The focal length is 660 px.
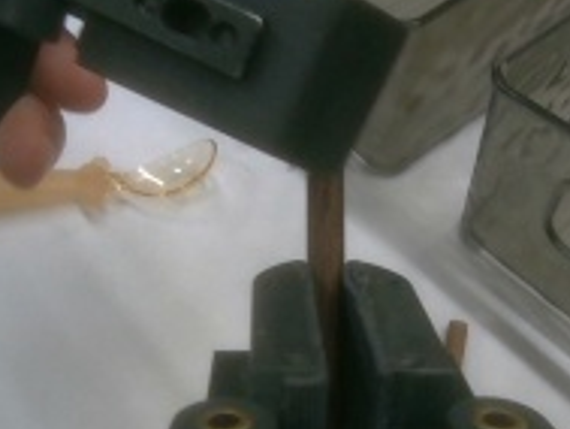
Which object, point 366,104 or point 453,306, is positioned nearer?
point 366,104

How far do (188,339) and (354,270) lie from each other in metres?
0.158

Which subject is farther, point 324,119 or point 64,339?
point 64,339

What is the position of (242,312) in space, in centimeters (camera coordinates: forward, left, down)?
(24.3, 1.6, 3.7)

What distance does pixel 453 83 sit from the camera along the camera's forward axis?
256 millimetres

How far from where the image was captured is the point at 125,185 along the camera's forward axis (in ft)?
0.926

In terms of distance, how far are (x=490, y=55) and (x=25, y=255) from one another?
20.1 cm

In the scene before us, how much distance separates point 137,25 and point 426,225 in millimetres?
192

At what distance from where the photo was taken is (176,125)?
11.96 inches

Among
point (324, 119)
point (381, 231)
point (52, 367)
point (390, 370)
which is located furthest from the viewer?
point (381, 231)

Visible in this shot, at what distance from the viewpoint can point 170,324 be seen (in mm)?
241

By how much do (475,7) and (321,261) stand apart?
6.69 inches

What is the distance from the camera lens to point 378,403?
70 millimetres

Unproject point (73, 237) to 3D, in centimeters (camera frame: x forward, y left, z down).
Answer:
(26.9, 8.7, 1.0)

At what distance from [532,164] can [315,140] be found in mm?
129

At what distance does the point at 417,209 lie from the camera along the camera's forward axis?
26.6 centimetres

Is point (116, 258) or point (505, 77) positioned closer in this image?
point (505, 77)

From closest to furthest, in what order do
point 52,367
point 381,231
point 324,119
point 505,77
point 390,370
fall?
point 390,370, point 324,119, point 505,77, point 52,367, point 381,231

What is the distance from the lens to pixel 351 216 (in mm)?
266

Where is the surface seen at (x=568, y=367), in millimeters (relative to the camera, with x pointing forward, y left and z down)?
(222, -96, 52)

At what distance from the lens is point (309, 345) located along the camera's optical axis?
0.072 m

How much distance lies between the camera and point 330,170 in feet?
0.323

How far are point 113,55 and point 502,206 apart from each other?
168 millimetres
